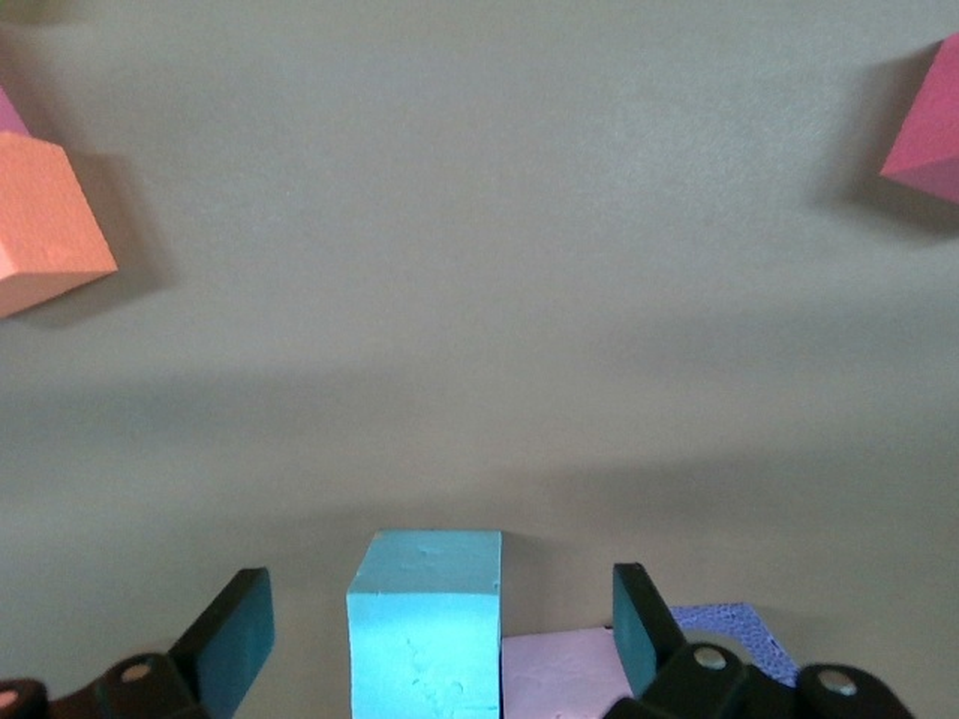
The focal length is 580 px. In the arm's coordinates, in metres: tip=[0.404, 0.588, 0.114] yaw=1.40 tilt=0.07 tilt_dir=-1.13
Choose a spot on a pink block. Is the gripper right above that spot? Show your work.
Pink block: at (556, 674)
Where the gripper would land: (472, 446)
Offset right in the picture ≈ 0.039 m
Offset up in the picture ≈ -0.099 m
Picture right, in the arm's axes = (cos(yaw), sin(yaw)) = (cos(1.40), sin(1.40)) = (0.170, 0.985)
Picture up, in the arm's axes = (-sin(yaw), cos(yaw)) = (-0.985, 0.170)
Move = offset right · picture right + offset up · picture up = 0.039 · (0.170, 0.985) + (-0.099) · (-0.985, 0.170) = (0.104, 0.022) m
Target = tip + move = (0.404, 0.588) + (0.104, 0.022) = (0.508, 0.610) m
Length of the move = √(0.104² + 0.022²) = 0.106 m
Lined up (within 0.02 m)? 0.106 ≥ 0.02, so no
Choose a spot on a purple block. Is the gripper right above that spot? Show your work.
Purple block: at (730, 626)
Where the gripper would land: (472, 446)
Offset right in the picture ≈ 0.123 m
Offset up in the picture ≈ -0.084 m
Picture right, in the arm's axes = (cos(yaw), sin(yaw)) = (cos(1.40), sin(1.40)) = (0.170, 0.985)
Picture up, in the arm's axes = (-sin(yaw), cos(yaw)) = (-0.985, 0.170)
Move = offset right · picture right + offset up · picture up = 0.123 · (0.170, 0.985) + (-0.084) · (-0.985, 0.170) = (0.104, 0.107) m
Target = tip + move = (0.404, 0.588) + (0.104, 0.107) = (0.508, 0.695) m
Length of the move = √(0.104² + 0.107²) = 0.149 m
Lined up (within 0.02 m)? 0.149 ≥ 0.02, so no
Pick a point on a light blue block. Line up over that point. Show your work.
Light blue block: at (423, 617)
Where the gripper would land: (472, 446)
Offset right in the picture ≈ -0.016 m
Offset up in the picture ≈ -0.053 m
Picture right, in the arm's axes = (cos(yaw), sin(yaw)) = (cos(1.40), sin(1.40)) = (0.170, 0.985)
Picture up, in the arm's axes = (-sin(yaw), cos(yaw)) = (-0.985, 0.170)
Move = offset right · picture right + offset up · picture up = -0.016 · (0.170, 0.985) + (-0.053) · (-0.985, 0.170) = (0.049, -0.025) m
Target = tip + move = (0.404, 0.588) + (0.049, -0.025) = (0.453, 0.563) m
Length of the move = √(0.049² + (-0.025)²) = 0.055 m
Already lined up (within 0.02 m)? 0.055 ≥ 0.02, so no
